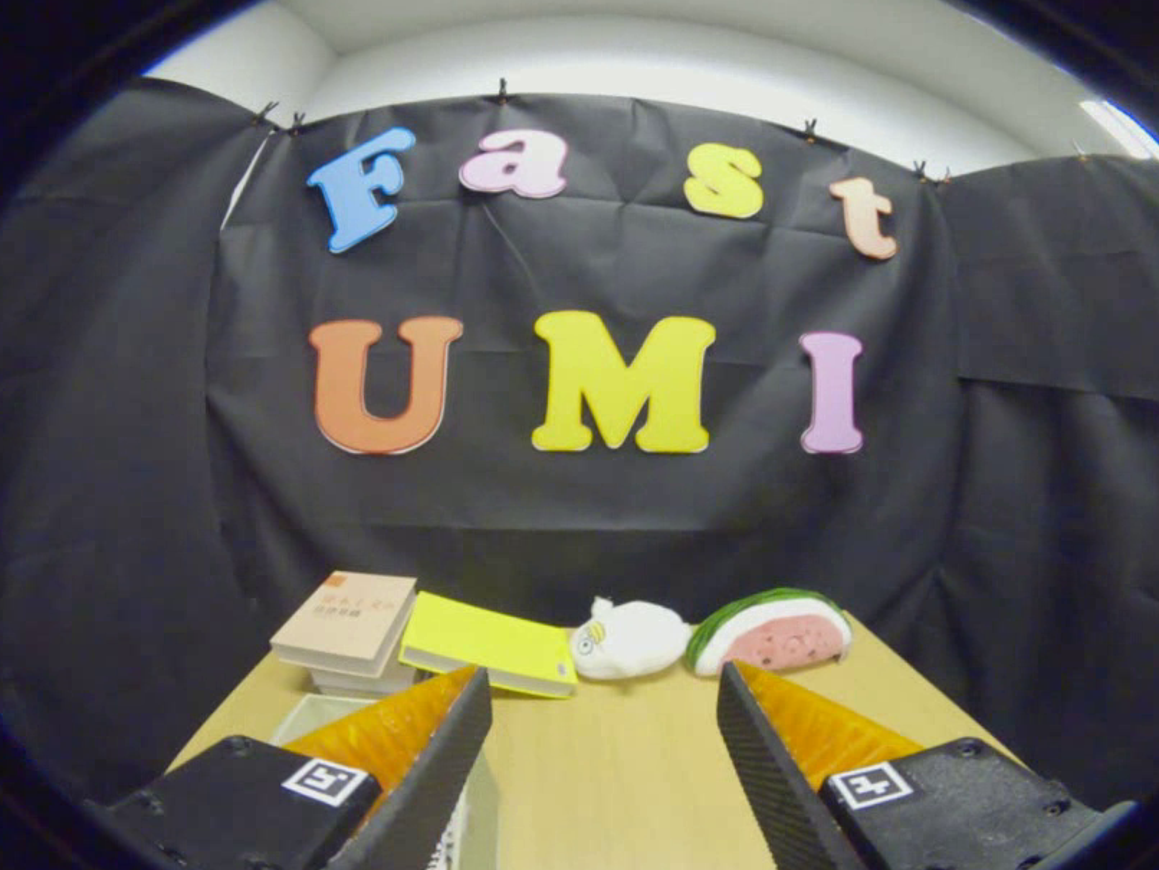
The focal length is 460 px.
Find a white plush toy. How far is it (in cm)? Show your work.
Position in the image: (630, 642)
Endpoints: (571, 639), (688, 639)
Size in pixels = 688 − 571 = 117 px
True size ≈ 18.3 cm
Distance = focal length × true size / size in pixels = 460 × 18.3 / 117 = 71.9 cm
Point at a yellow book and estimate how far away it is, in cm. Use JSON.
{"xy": [457, 634], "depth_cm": 60.2}
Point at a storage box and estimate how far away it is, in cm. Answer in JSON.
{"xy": [482, 790], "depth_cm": 40.6}
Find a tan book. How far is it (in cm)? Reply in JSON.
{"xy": [342, 632], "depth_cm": 52.5}
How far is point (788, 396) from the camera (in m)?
0.935
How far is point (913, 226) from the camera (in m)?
0.892
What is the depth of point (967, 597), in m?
0.920
